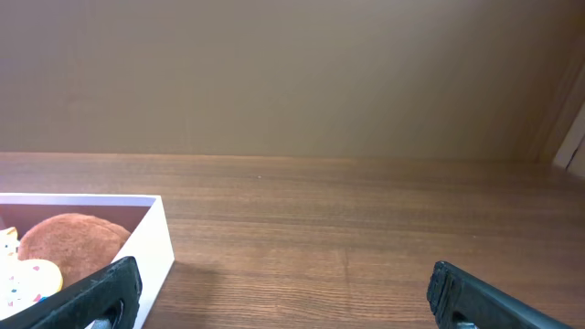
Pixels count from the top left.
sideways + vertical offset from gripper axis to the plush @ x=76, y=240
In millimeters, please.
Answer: 194 mm to the left, 103 mm down
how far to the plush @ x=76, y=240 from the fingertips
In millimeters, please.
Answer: 261 mm
